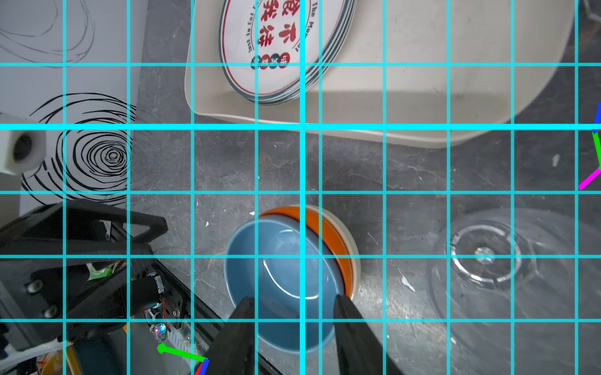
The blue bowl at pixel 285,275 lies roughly 5.0 inches from the fingertips.
